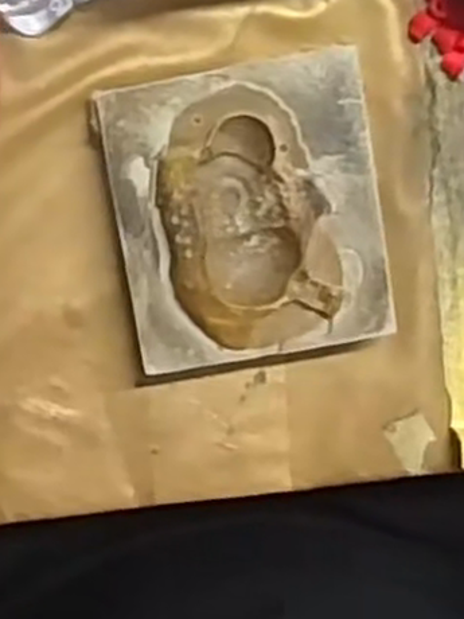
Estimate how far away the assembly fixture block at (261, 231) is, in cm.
39.2
